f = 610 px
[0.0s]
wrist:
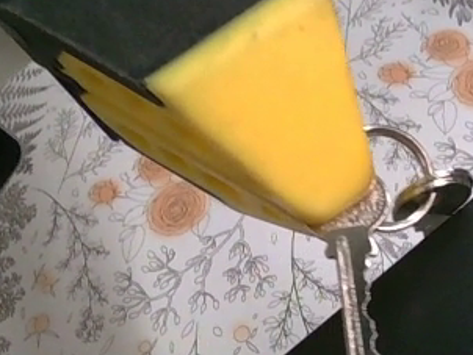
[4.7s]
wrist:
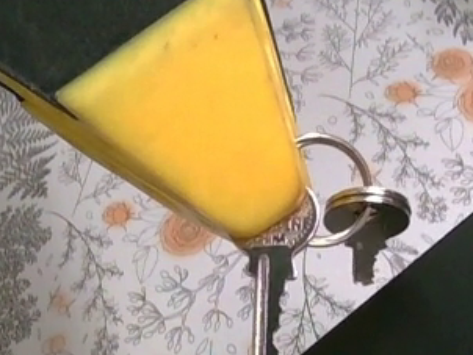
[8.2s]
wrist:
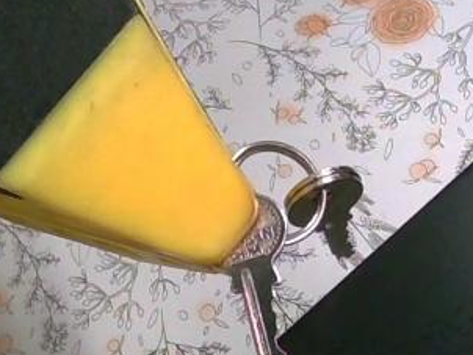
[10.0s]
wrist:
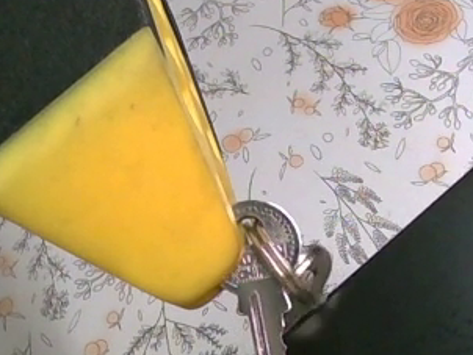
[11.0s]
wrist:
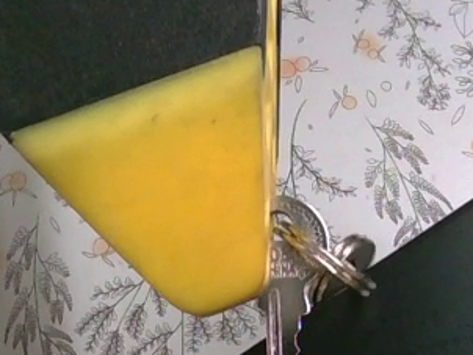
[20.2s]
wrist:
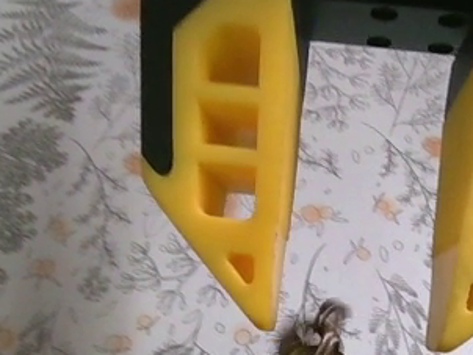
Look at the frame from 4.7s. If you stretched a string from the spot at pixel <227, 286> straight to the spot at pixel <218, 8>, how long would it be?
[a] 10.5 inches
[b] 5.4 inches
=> a
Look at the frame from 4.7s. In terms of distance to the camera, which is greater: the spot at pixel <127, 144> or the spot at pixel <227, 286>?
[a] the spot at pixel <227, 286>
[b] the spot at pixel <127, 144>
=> a
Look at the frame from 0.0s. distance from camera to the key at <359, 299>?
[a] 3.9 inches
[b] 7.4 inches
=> a
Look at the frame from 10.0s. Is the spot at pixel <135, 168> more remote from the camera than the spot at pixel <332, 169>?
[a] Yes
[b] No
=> b
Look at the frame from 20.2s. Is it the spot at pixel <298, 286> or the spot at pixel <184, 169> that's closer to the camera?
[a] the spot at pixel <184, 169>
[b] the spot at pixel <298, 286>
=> a
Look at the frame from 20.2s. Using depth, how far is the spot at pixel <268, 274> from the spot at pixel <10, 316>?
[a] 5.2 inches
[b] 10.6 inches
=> b
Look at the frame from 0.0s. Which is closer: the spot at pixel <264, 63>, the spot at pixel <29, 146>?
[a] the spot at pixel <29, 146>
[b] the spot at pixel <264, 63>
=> b
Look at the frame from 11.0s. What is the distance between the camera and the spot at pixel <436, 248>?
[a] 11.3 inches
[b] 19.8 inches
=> a
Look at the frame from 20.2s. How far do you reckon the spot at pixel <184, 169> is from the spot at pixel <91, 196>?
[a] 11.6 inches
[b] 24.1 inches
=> a
